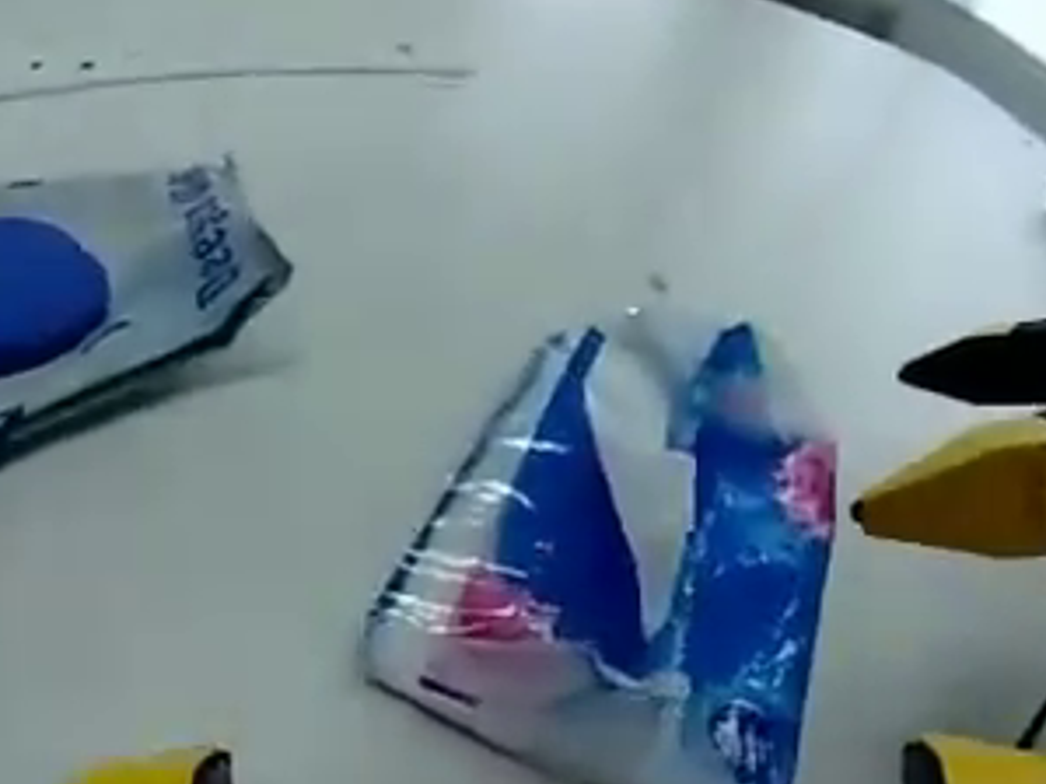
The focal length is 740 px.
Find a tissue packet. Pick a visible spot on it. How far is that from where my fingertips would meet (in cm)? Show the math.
Where the fingertips would meet: at (529, 730), depth ≈ 12.4 cm
Tissue packet: at (599, 603), depth ≈ 14.7 cm
Ahead = object depth − fingertip depth = 14.7 − 12.4 = 2.3 cm
Right of the fingertips ≈ 1.4 cm
Down from the fingertips ≈ -1.8 cm
Total distance = √(ahead² + right² + down²) = √(2.3² + 1.4² + (-1.8)²) = 3.2 cm
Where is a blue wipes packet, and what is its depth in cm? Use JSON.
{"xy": [33, 278], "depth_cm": 18.8}
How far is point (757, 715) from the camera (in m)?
0.168
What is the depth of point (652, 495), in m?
0.154
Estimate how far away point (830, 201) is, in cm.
44.6
